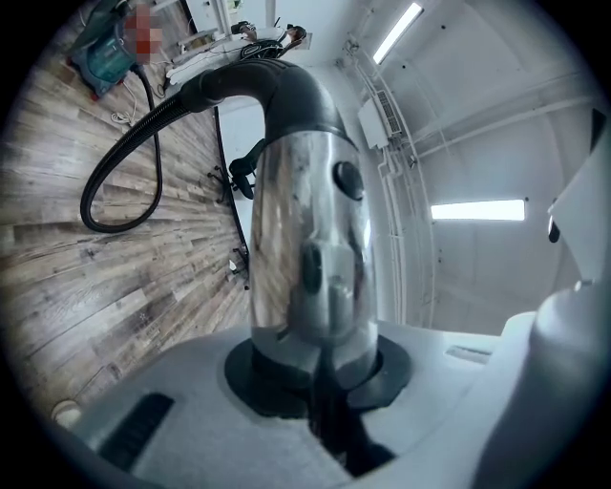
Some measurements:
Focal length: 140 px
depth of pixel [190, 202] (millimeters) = 1195
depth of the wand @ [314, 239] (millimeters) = 57
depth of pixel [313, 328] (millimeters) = 54
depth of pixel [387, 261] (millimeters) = 3048
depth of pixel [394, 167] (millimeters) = 2239
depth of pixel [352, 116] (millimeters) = 2462
